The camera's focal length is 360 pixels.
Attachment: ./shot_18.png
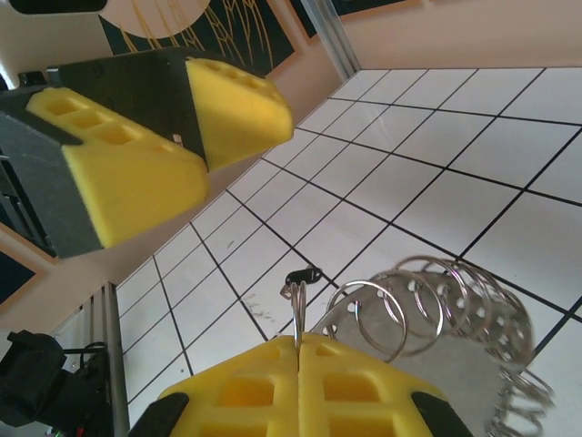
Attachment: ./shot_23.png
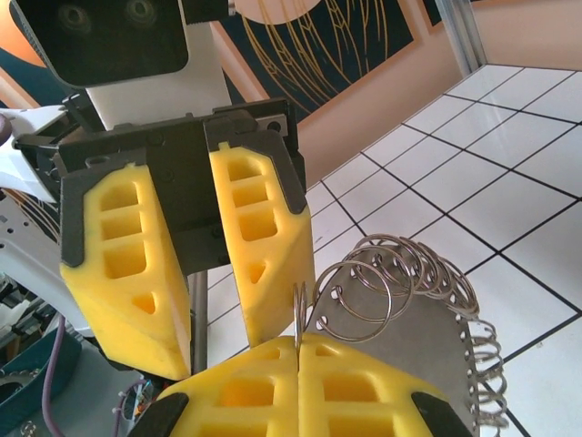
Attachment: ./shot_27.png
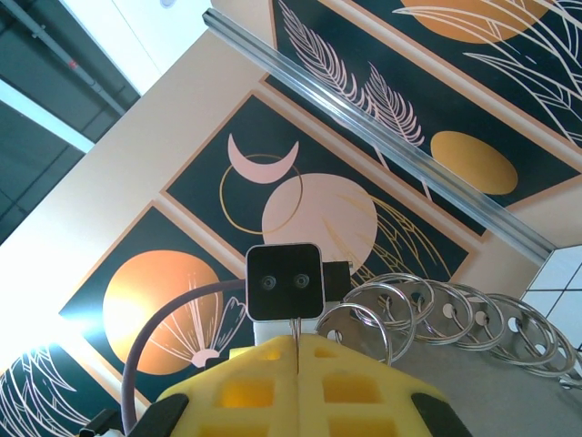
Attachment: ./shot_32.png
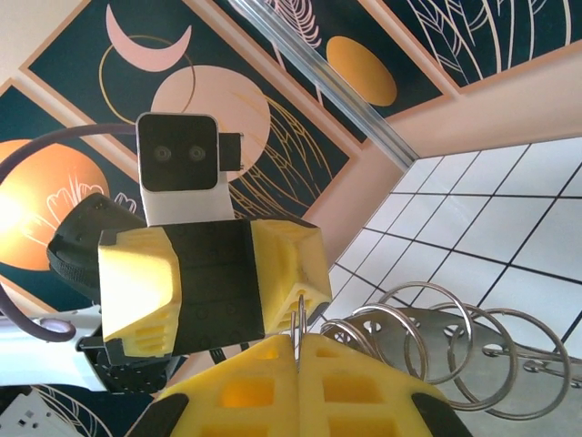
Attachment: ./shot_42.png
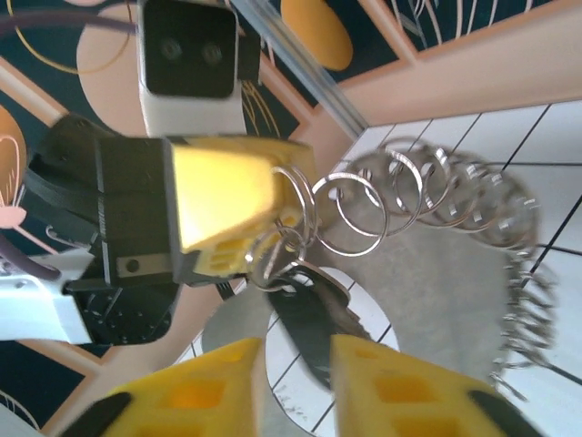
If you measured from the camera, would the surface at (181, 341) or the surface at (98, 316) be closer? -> the surface at (98, 316)
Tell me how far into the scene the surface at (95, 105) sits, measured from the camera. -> 65.9 cm
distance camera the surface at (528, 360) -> 28.1 cm
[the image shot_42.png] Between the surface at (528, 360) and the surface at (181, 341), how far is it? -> 67.7 cm
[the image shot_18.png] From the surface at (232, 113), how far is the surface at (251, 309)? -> 33.5 cm
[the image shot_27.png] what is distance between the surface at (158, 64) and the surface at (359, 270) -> 227.1 cm
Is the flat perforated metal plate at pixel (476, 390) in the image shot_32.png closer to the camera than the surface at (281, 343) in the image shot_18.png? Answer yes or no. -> no
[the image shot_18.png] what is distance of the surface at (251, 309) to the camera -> 46.2 cm
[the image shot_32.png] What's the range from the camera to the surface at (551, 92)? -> 46.2 cm
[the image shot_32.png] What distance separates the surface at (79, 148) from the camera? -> 71.6 cm
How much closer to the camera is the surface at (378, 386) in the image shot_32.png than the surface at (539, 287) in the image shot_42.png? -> 24.4 cm
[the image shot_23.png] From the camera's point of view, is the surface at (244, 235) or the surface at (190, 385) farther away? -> the surface at (244, 235)
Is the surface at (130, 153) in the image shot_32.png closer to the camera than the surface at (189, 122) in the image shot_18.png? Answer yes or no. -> no
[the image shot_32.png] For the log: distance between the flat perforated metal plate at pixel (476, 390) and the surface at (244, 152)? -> 62.0 cm
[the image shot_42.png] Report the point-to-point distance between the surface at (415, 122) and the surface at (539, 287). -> 43.1 cm
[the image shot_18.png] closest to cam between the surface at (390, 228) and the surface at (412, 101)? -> the surface at (390, 228)
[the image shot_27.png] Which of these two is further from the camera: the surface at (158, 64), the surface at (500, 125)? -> the surface at (158, 64)
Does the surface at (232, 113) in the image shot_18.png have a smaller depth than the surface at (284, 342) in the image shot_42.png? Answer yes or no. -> yes
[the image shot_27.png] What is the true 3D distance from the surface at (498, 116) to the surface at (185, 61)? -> 70.3 cm
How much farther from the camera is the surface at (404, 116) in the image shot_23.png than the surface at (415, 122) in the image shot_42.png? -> 11.9 cm
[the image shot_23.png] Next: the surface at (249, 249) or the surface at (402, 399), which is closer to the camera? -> the surface at (402, 399)
